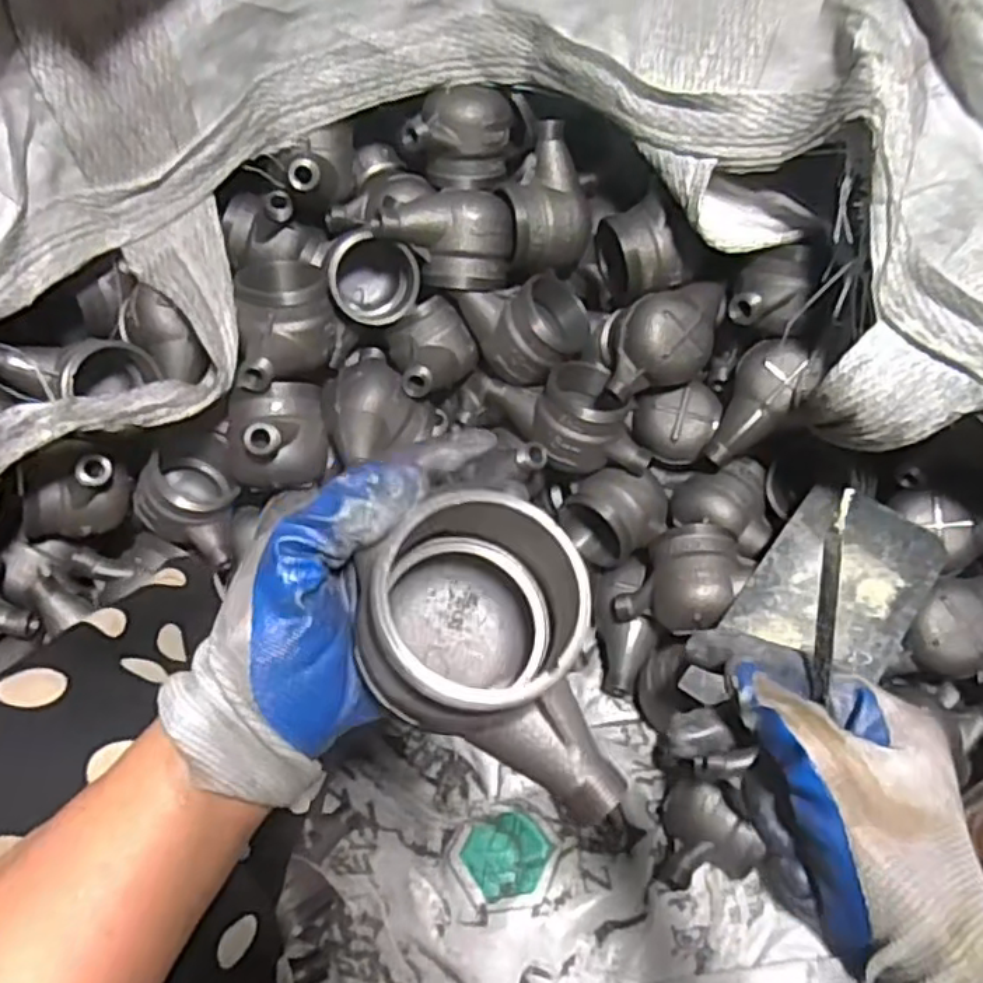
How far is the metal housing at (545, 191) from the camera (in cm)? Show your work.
Edges: (537, 122), (561, 274)
True size ≈ 14.2 cm
Size in the image = sqrt((561 - 537)^2 + (274 - 122)^2) = 154 px
Focal length ≈ 820 px
Distance from the camera = focal length * true size / size in the image = 820 * 14.2 / 154 = 75.6 cm
